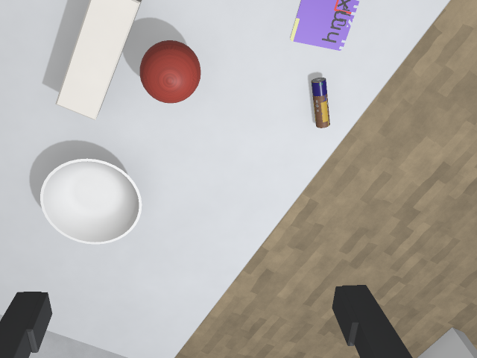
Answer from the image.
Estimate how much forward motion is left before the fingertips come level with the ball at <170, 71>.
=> 0.263 m.
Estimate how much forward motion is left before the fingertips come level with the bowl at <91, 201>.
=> 0.317 m.
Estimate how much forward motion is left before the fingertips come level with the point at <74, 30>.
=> 0.316 m.
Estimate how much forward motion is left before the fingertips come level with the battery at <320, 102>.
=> 0.308 m.
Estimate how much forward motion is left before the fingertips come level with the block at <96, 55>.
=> 0.285 m.
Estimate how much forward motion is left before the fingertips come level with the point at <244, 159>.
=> 0.323 m.
